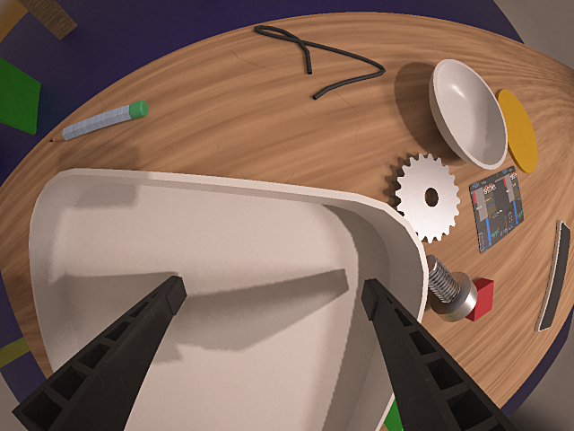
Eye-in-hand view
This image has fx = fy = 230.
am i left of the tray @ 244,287 nope
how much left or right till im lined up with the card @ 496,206 Just about 17.7 cm right.
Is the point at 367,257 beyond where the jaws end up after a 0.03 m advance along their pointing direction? nope
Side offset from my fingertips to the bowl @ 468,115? From here, 14.7 cm right.
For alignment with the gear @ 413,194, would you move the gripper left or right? Right, as far as I can tell.
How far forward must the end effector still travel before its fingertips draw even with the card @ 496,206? About 4.3 cm.
